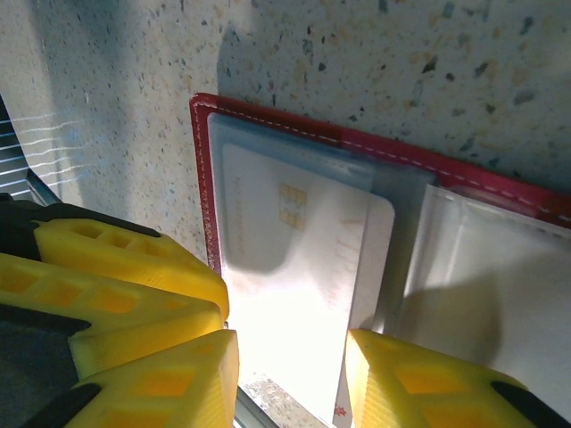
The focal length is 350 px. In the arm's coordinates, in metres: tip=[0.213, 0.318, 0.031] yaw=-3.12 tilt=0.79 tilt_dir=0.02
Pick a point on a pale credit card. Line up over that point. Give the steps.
Pale credit card: pixel (294, 259)
Where the gripper would land: (318, 326)
Error right in the image ≈ -0.009 m
Error up in the image ≈ 0.019 m
Image right, in the arm's axes = (cos(yaw), sin(yaw)) = (cos(-3.12), sin(-3.12)) = (-1.000, -0.022)
Image up, in the arm's axes = (-sin(yaw), cos(yaw)) = (0.022, -1.000)
Move = error right × image right + error up × image up = -0.009 × (-1.000, -0.022) + 0.019 × (0.022, -1.000) = (0.009, -0.019) m
Goal = tip + move = (0.213, 0.318) + (0.009, -0.019) = (0.222, 0.299) m
Distance to move = √(0.009² + (-0.019)²) = 0.021 m
Already lined up (within 0.02 m)? 0.021 ≥ 0.02, so no
